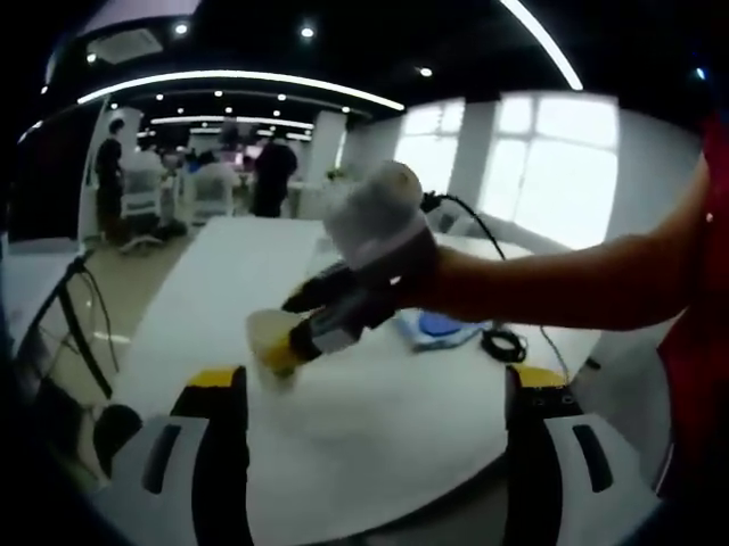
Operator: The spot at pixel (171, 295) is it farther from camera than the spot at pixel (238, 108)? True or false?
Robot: false
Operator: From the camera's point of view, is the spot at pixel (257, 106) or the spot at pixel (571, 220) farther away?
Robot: spot at pixel (257, 106)
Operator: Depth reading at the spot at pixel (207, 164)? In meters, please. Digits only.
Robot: 1.91
